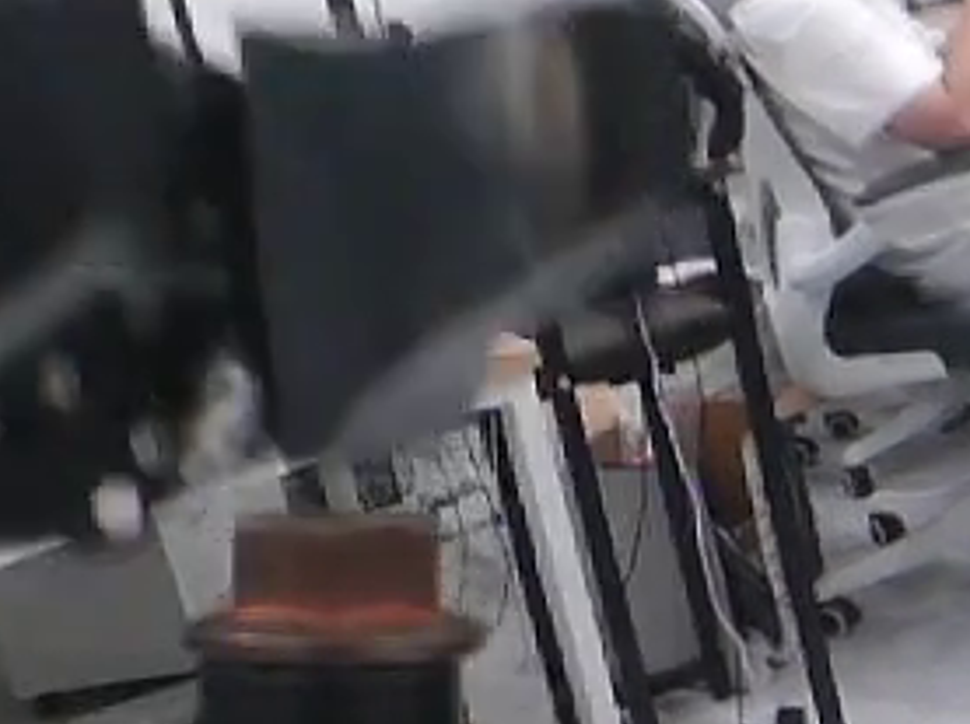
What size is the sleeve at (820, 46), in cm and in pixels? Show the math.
Physical size: about 23.0 cm
Endpoints: (765, 5), (902, 108)
Size in pixels = sqrt((902 - 765)^2 + (108 - 5)^2) = 171 px
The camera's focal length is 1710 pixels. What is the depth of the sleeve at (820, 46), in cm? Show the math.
Distance from the camera = focal length * physical size / size in pixels = 1710 * 23.0 / 171 = 230.0 cm
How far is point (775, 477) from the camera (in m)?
2.250
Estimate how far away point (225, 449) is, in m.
0.223
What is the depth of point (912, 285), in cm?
234.7
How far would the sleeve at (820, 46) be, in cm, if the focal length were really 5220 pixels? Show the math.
Distance from the camera = focal length * physical size / size in pixels = 5220 * 23.0 / 171 = 702.1 cm
